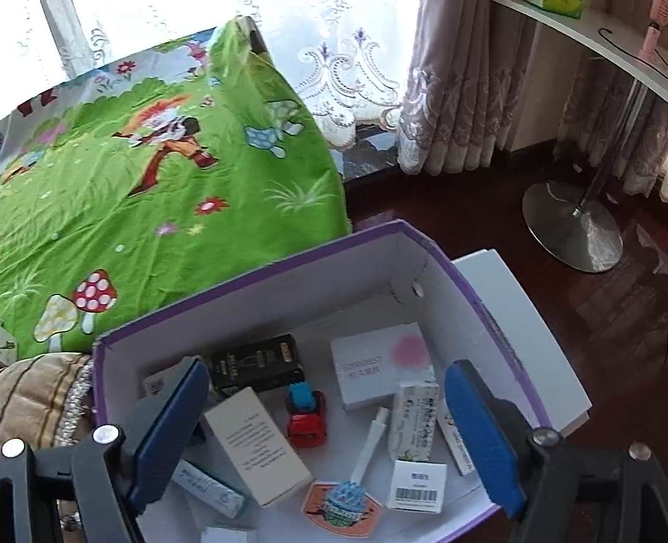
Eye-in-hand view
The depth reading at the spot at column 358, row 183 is 1.16 m.
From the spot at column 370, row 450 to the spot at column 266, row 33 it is 0.88 m.
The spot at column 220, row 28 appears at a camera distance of 0.54 m.
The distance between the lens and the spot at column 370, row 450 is 0.30 m.
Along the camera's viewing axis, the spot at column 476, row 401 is 0.09 m out.
